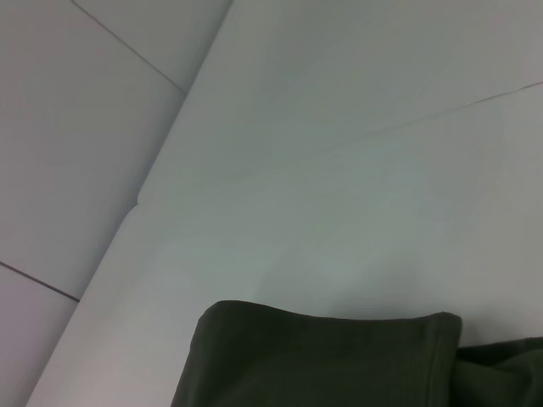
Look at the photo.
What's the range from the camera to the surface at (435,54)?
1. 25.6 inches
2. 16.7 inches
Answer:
2
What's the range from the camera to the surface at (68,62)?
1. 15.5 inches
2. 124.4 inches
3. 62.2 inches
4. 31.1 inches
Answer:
4
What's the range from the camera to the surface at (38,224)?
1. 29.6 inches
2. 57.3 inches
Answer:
1
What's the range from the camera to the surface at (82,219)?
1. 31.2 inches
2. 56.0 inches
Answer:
1
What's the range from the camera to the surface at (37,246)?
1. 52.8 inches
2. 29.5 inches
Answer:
2
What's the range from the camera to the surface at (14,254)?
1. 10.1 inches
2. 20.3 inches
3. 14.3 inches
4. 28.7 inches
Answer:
4
